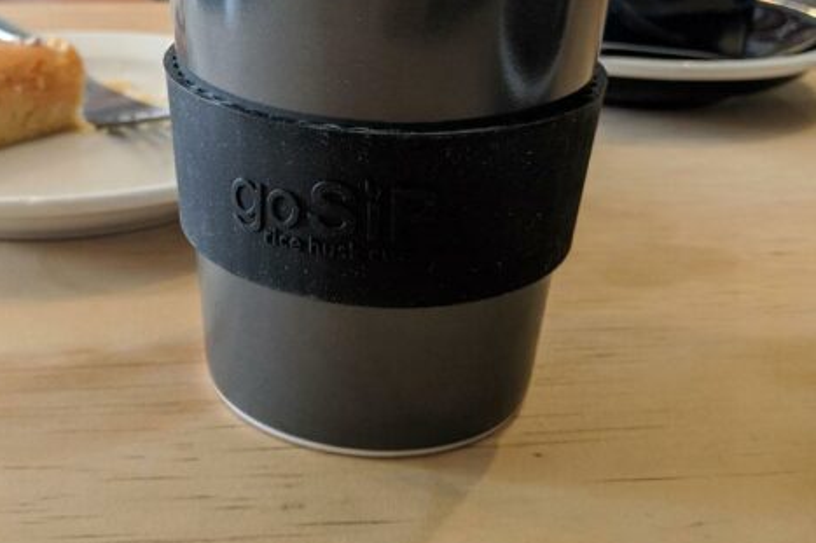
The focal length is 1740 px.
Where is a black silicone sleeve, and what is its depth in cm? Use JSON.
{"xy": [378, 196], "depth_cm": 32.3}
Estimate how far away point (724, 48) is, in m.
0.524
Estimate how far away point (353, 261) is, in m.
0.328
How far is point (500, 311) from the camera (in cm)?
33.9
